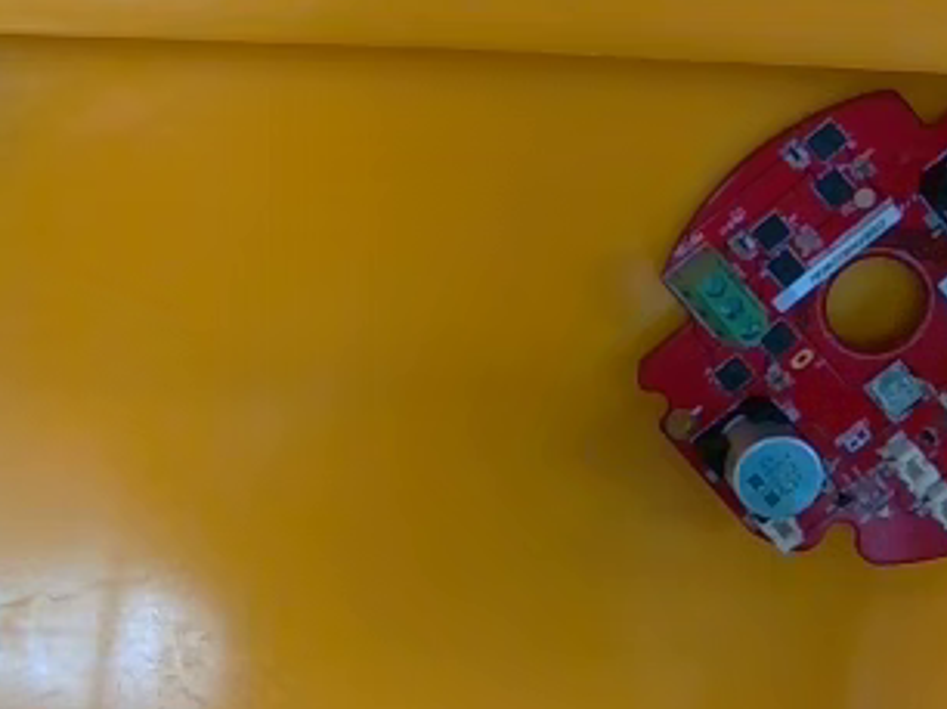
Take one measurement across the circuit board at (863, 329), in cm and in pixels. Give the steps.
Physical size ≈ 8.9 cm
Endpoints: (863, 97), (863, 555)
Size in the image = 555 - 97 = 458 px
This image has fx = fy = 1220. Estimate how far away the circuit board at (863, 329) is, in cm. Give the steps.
Depth = focal length · physical size / size in the image = 1220 · 8.9 / 458 = 23.7 cm
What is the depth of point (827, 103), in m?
0.223
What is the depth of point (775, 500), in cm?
22.3
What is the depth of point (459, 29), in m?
0.152
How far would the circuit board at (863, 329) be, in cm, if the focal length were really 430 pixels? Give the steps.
Depth = focal length · physical size / size in the image = 430 · 8.9 / 458 = 8.4 cm
